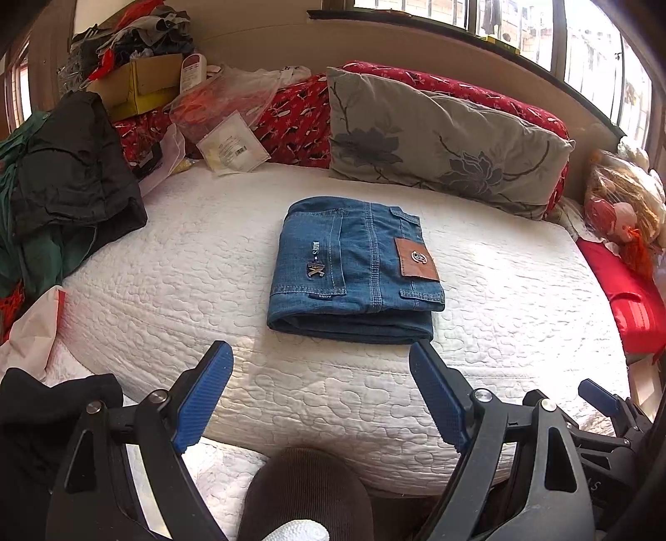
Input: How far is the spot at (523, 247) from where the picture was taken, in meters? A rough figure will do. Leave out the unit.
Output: 0.43
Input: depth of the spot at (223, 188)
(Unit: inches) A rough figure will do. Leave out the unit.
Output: 21
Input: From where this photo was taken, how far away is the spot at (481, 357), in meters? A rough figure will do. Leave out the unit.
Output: 0.27
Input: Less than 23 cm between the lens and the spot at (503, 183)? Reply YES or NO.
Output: NO
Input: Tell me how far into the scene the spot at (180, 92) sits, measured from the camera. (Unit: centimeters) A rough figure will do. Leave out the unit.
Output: 66
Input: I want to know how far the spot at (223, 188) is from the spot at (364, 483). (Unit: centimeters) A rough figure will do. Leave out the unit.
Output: 61
